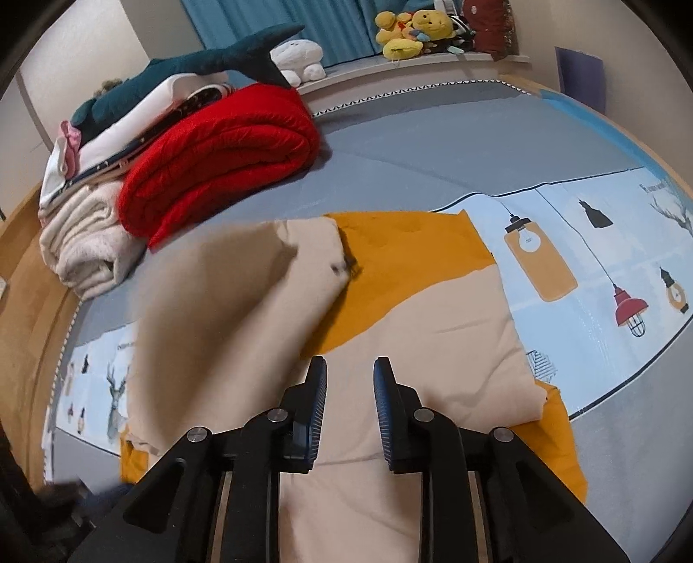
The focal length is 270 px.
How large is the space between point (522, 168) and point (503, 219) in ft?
0.565

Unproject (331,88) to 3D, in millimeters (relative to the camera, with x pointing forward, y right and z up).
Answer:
(781, -58, 765)

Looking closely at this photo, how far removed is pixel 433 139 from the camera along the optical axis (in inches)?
19.78

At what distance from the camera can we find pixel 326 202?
46.6 centimetres

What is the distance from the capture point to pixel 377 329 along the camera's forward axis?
262 millimetres

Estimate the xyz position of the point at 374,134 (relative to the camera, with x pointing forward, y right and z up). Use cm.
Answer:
(60.0, 7.0, 41.2)

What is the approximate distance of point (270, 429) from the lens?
72mm

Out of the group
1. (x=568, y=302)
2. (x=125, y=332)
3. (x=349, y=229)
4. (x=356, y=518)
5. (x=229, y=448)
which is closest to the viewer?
(x=229, y=448)

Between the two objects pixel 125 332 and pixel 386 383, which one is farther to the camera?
pixel 125 332

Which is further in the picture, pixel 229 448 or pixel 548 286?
pixel 548 286

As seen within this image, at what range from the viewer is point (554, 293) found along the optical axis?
235mm

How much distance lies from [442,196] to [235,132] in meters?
0.416

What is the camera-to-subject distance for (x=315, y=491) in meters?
0.193

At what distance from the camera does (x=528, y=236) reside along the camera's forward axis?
0.285 metres

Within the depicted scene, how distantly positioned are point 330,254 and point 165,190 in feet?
1.625

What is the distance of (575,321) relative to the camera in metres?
0.208

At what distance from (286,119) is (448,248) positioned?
42.5 cm

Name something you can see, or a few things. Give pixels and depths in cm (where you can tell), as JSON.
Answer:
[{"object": "printed sheet", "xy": [607, 269]}, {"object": "grey bed", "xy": [433, 143], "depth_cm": 49.2}]
